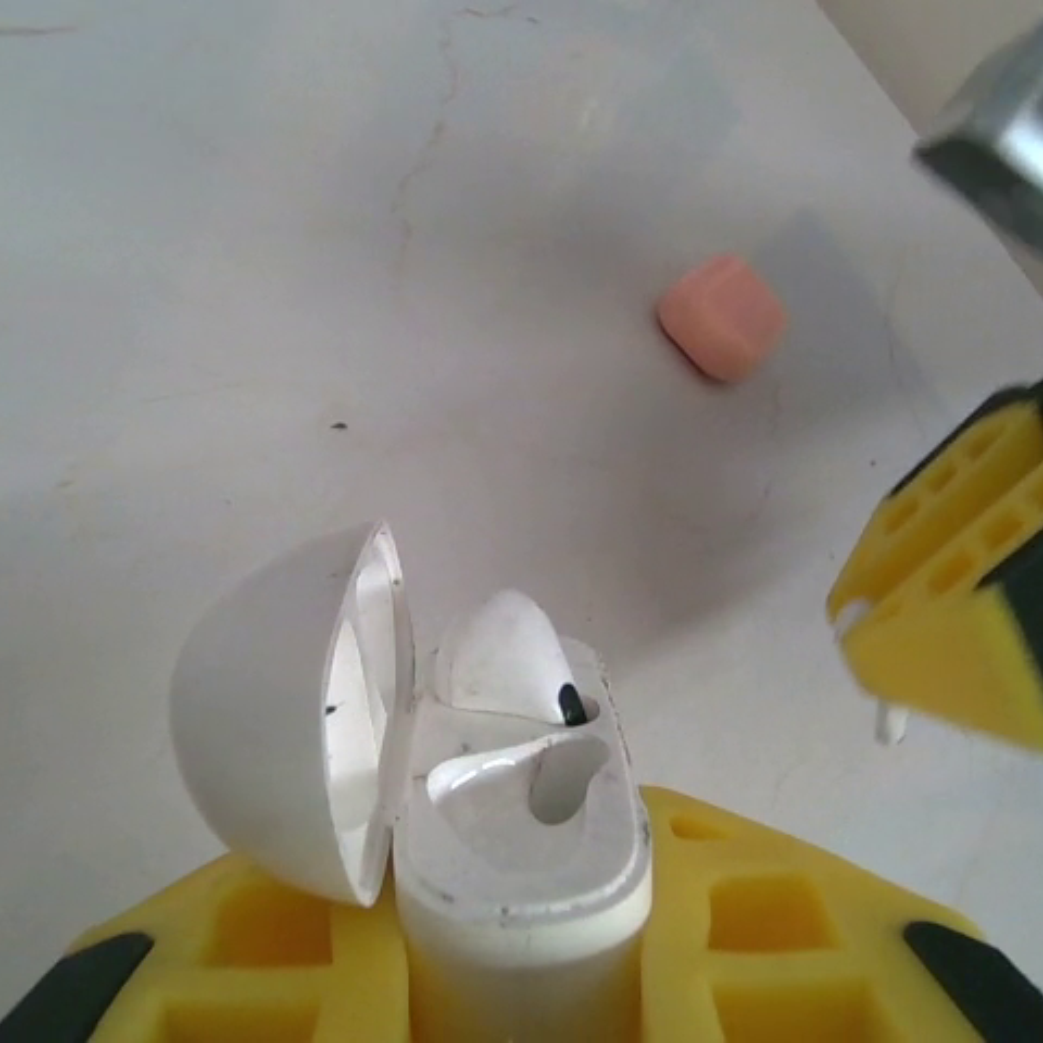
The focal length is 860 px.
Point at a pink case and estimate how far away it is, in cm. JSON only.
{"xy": [720, 320], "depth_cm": 31.4}
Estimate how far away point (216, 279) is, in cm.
22.3
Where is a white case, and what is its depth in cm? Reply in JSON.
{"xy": [524, 850], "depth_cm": 6.4}
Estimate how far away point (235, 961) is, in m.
0.066
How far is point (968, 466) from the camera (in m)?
0.186
